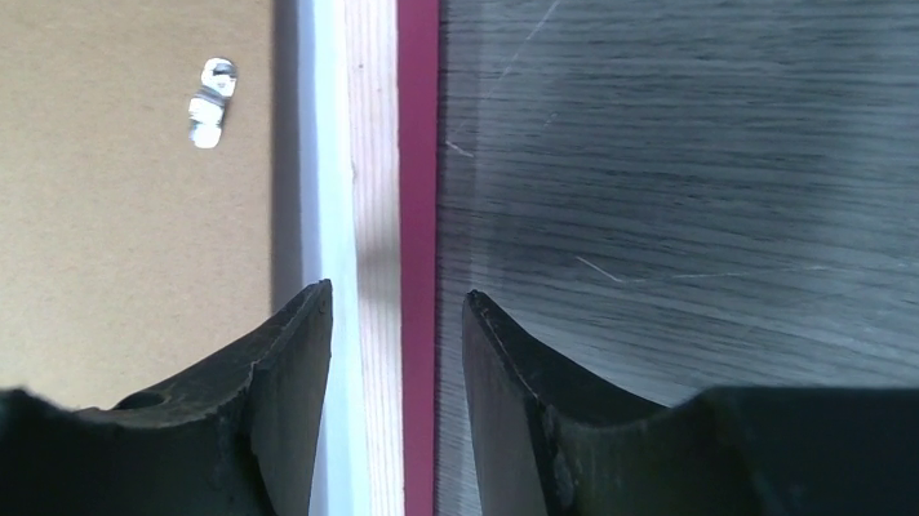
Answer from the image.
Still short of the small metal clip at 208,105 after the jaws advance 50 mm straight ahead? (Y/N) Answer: Y
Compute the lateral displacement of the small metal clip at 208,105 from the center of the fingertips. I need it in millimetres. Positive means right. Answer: -60
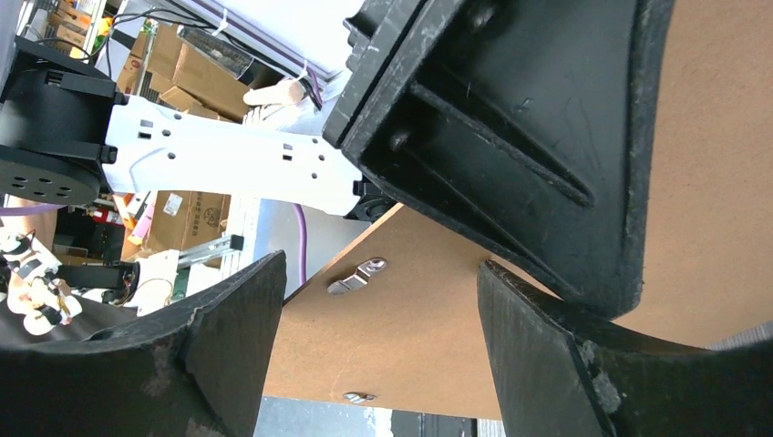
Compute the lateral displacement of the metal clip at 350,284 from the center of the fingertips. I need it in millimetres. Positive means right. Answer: -11
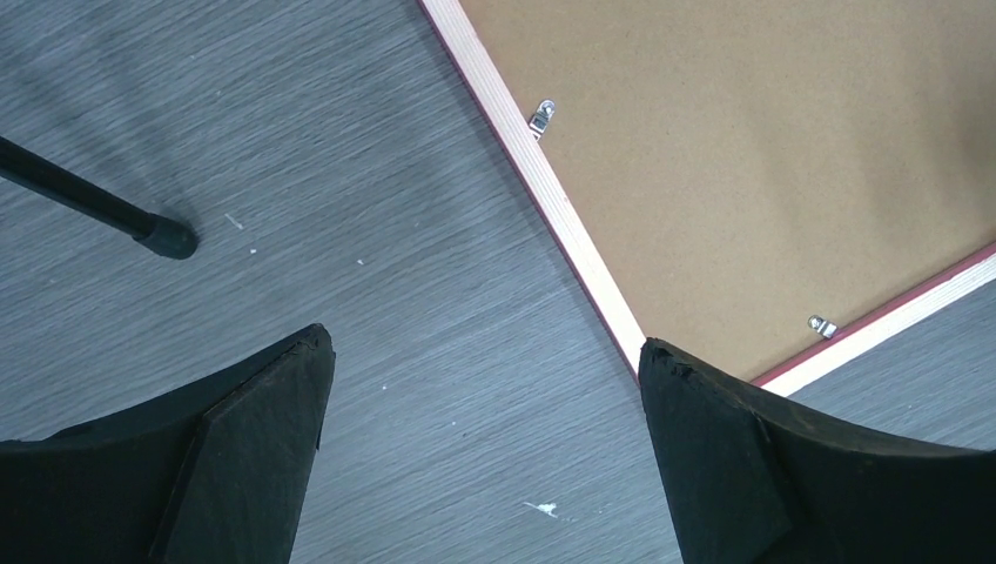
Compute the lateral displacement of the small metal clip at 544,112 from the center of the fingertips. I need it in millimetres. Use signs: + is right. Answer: 27
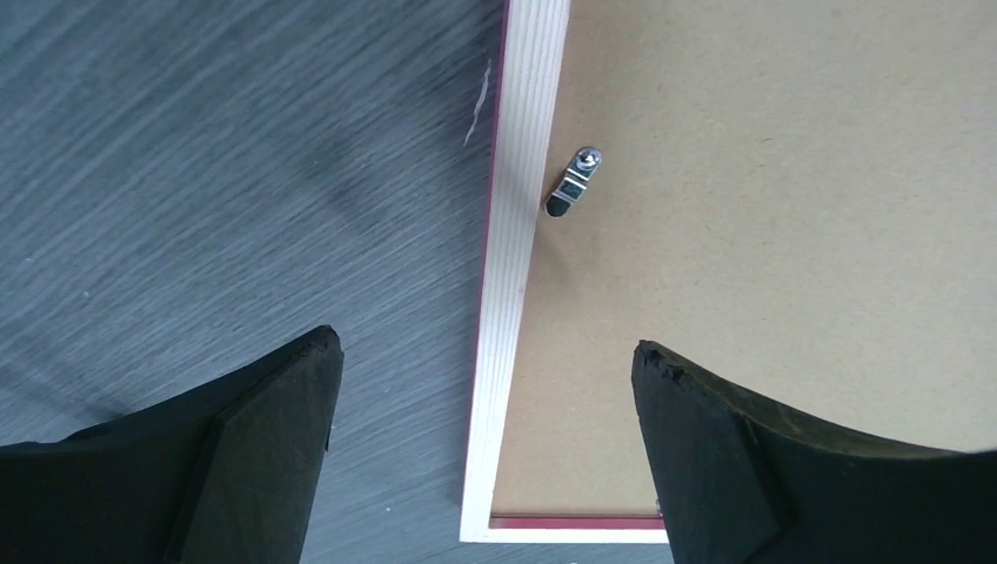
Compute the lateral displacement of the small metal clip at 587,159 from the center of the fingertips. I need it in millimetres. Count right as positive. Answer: 30
